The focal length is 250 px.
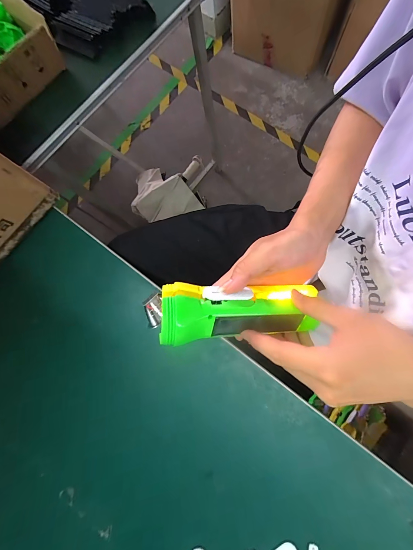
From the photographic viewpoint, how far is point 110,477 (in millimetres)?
328

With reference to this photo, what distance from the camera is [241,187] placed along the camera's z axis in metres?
1.180

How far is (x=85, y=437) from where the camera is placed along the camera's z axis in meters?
0.345

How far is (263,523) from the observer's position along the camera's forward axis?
0.296 metres

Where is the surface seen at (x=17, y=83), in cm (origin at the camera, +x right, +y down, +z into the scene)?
(-30.7, -32.2, 44.0)

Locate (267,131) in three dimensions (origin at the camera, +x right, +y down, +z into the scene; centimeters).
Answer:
(32.3, -74.4, 122.5)

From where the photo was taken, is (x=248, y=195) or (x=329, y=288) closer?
(x=329, y=288)

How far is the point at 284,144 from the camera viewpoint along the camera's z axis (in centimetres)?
119.7

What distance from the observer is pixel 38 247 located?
396 millimetres

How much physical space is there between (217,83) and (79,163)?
795mm

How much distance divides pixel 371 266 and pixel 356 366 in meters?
0.145

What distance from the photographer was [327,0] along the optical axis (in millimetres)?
936

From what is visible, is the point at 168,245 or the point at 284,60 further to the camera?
the point at 284,60

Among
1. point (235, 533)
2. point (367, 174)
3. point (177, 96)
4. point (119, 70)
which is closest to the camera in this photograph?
point (367, 174)

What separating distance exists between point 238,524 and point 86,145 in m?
1.396

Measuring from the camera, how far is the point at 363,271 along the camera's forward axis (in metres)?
0.288

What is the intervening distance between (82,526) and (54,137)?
0.562 m

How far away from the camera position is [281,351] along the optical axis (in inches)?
8.06

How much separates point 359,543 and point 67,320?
44.2 centimetres

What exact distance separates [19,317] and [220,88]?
4.583ft

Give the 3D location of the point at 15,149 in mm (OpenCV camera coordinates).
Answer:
(-313, -214, 450)

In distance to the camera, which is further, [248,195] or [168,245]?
[248,195]

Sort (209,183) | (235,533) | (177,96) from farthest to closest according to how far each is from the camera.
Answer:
(177,96) > (209,183) > (235,533)
